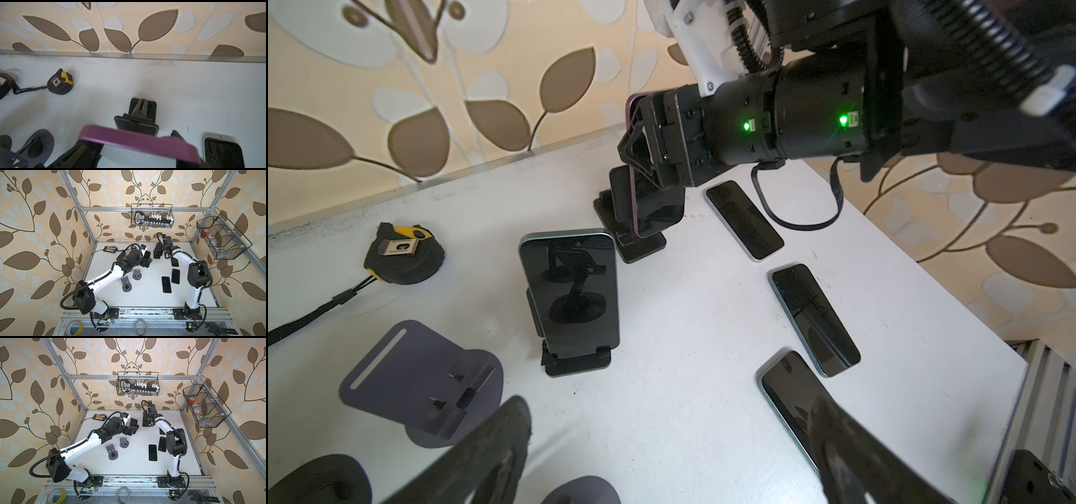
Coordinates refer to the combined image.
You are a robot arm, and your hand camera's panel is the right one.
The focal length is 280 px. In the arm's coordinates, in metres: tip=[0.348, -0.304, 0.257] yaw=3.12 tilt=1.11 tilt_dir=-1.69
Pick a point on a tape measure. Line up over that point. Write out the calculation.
Tape measure: pixel (404, 257)
Going straight down, the gripper lands at: (622, 453)
Gap right in the picture: about -0.259 m
Gap up in the picture: about 0.166 m
Picture right, in the arm's axes = (cos(yaw), sin(yaw)) = (cos(3.12), sin(3.12)) = (-1.000, 0.022)
Picture up, in the arm's axes = (-sin(yaw), cos(yaw)) = (-0.022, -1.000)
Move = gap right * picture right + gap up * picture up = -0.259 * (-1.000, 0.022) + 0.166 * (-0.022, -1.000) = (0.255, -0.172) m
New position = tip + move = (0.348, -0.304) + (0.255, -0.172) = (0.603, -0.476) m
Length of the move = sqrt(0.255^2 + (-0.172)^2) = 0.308 m
Already lined up (within 0.02 m)? 0.308 >= 0.02, so no
